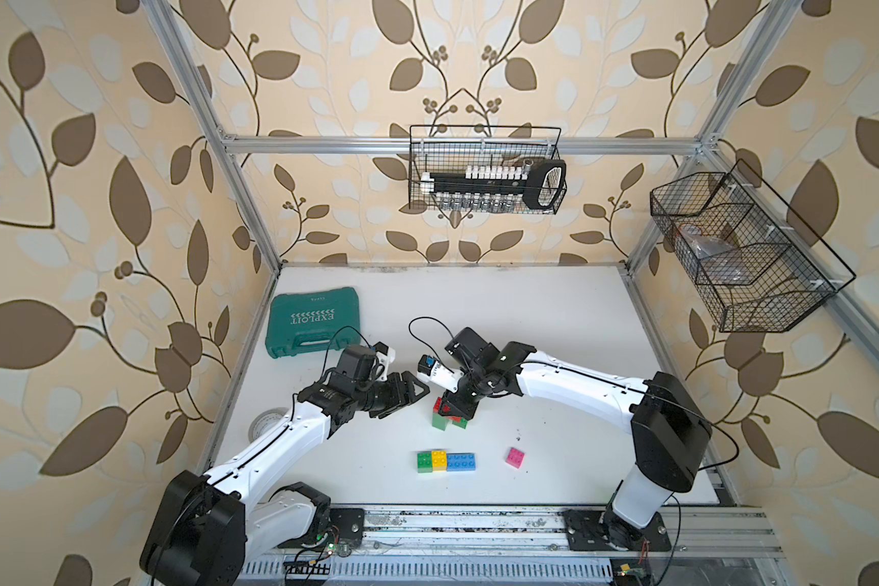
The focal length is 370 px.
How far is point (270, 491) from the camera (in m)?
0.49
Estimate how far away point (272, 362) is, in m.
1.00
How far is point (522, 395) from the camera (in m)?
0.61
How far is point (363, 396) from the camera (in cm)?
69.1
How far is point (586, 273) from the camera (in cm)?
123.3
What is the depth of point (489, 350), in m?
0.68
